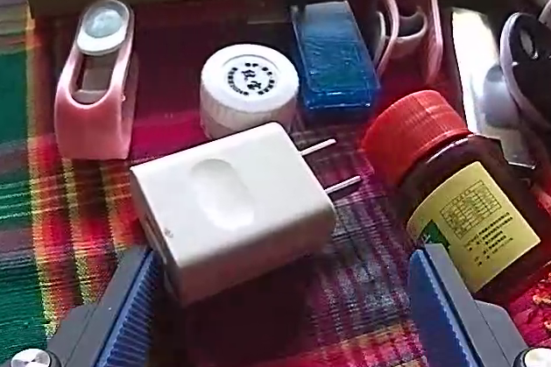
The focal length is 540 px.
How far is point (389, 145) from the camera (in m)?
0.14
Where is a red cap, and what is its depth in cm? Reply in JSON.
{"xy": [414, 130], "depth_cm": 13.3}
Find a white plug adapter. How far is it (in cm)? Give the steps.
Position in the image: (234, 210)
Edges: (224, 137), (275, 267)
Apparent size = √((275 − 224)² + (267 − 137)²) = 140 px
True size ≈ 3.3 cm
Depth = focal length × true size ÷ apparent size = 540 × 3.3 ÷ 140 = 12.7 cm
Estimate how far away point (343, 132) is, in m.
0.16
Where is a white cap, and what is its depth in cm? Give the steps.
Position in the image: (249, 88)
Edges: (198, 93), (299, 85)
Apparent size = √((299 − 198)² + (93 − 85)²) = 101 px
True size ≈ 2.7 cm
Depth = focal length × true size ÷ apparent size = 540 × 2.7 ÷ 101 = 14.4 cm
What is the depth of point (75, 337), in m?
0.08
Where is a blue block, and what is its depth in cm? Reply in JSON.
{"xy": [330, 61], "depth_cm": 16.1}
